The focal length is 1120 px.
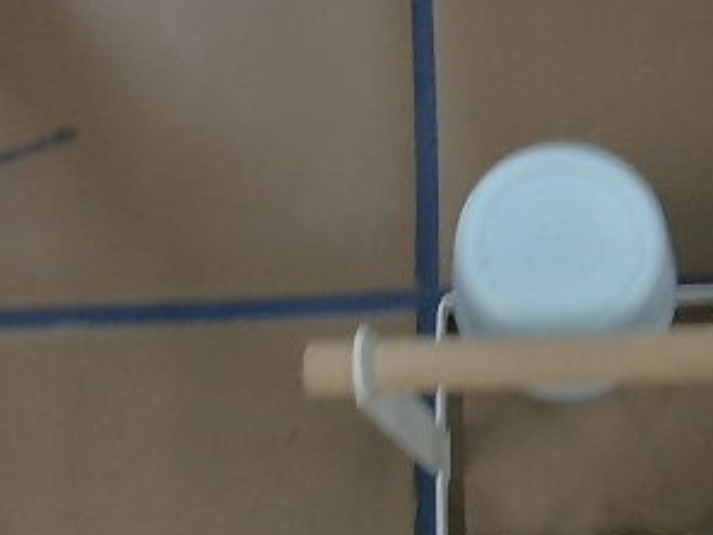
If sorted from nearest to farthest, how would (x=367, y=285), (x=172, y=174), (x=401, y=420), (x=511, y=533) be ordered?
(x=401, y=420) → (x=511, y=533) → (x=367, y=285) → (x=172, y=174)

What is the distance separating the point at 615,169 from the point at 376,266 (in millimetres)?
187

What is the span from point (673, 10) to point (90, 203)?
274mm

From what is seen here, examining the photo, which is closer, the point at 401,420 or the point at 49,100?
the point at 401,420

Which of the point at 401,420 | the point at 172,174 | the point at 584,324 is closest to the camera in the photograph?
the point at 584,324

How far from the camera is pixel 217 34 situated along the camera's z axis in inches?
21.00

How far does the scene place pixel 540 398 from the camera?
44.7 centimetres

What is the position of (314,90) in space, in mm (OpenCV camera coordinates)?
(-19, -80, 514)

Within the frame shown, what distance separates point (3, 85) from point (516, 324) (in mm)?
344

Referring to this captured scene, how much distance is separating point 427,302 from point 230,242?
0.093 m

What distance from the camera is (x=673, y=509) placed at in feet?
1.385

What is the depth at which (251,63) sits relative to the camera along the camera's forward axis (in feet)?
1.720

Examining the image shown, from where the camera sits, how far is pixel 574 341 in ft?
0.891

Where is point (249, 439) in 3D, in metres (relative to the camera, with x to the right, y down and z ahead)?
(-0.044, 0.071, 0.467)

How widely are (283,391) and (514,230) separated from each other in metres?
0.196

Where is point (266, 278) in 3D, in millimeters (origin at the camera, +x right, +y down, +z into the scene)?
(-39, 5, 489)

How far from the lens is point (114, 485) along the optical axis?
18.65 inches

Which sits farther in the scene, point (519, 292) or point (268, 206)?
point (268, 206)

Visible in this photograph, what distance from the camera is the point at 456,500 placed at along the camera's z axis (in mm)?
441

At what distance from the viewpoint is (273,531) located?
1.486ft

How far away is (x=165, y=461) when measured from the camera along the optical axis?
0.472m

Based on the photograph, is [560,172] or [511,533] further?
[511,533]

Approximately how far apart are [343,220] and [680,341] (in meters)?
0.242
